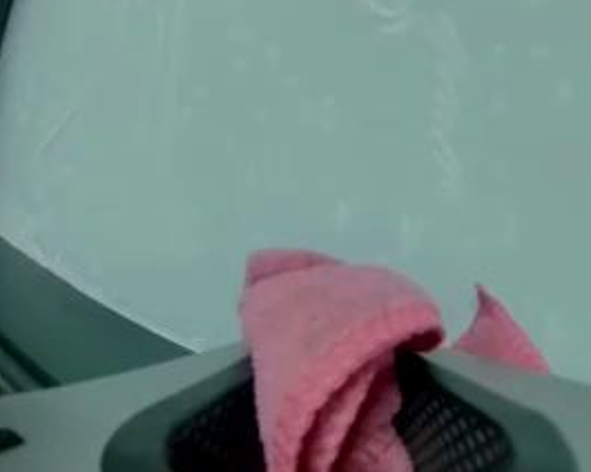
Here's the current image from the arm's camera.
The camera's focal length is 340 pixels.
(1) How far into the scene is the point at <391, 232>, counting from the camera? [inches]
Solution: 4.6 inches
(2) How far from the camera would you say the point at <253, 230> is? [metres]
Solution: 0.136 metres
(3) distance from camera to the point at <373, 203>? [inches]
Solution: 4.6 inches
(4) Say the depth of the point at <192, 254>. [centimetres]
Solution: 14.9 centimetres
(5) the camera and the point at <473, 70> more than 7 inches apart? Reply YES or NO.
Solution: NO
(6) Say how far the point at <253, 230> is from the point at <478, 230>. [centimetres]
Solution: 8.5 centimetres
